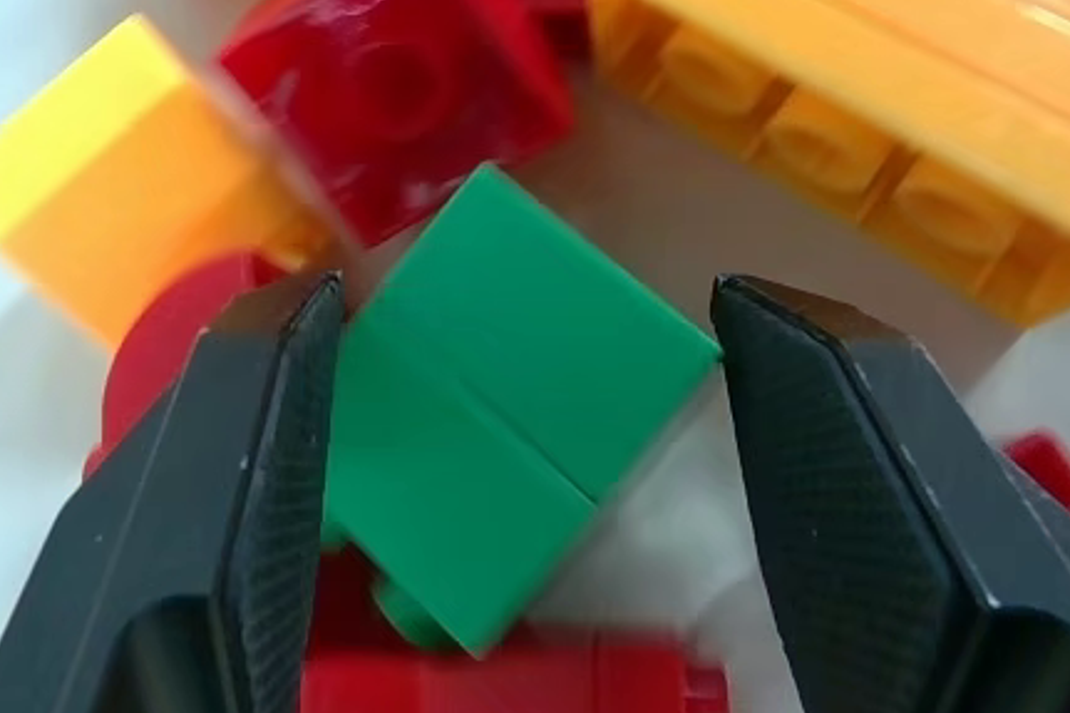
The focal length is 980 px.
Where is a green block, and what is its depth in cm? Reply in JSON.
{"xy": [539, 324], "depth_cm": 9.5}
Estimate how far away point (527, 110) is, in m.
0.110
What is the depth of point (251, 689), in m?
0.063
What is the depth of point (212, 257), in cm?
11.5
